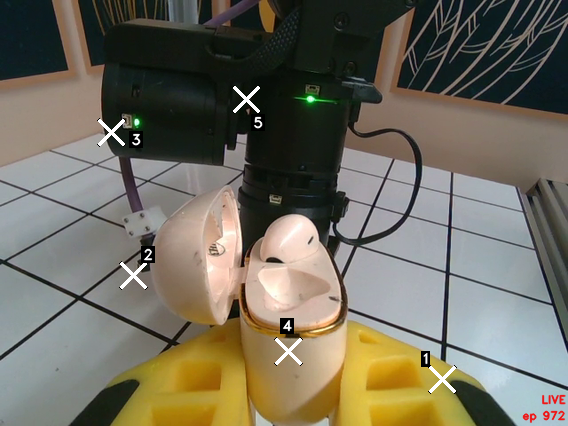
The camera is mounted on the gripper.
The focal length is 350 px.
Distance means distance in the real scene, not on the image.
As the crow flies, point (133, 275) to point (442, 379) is 32.2 cm.
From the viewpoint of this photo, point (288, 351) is 6.1 cm away.
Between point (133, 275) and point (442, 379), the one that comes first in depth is point (442, 379).
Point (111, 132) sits 16.8 cm from the camera.
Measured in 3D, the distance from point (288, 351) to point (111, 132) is 15.0 cm.
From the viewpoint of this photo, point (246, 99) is 18.6 cm away.
